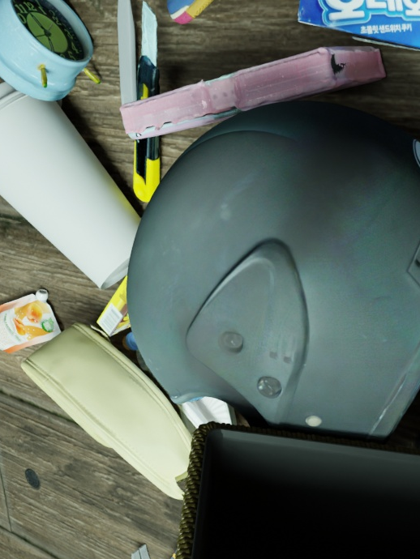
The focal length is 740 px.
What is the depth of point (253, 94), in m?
0.631
